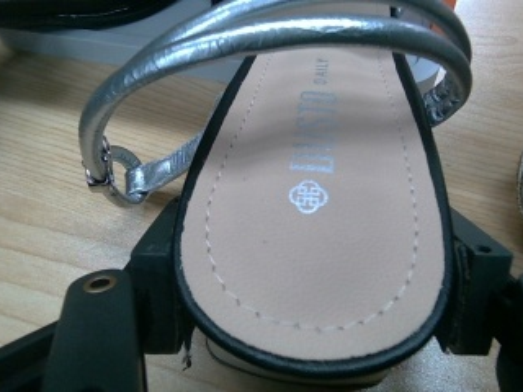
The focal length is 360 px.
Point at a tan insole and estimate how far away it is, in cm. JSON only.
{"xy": [312, 236], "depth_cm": 5.9}
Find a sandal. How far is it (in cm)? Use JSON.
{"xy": [314, 265], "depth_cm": 5.6}
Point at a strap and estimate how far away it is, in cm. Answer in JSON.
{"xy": [227, 33], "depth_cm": 5.3}
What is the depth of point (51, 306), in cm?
11.3
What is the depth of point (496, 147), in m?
0.138
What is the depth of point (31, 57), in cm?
18.5
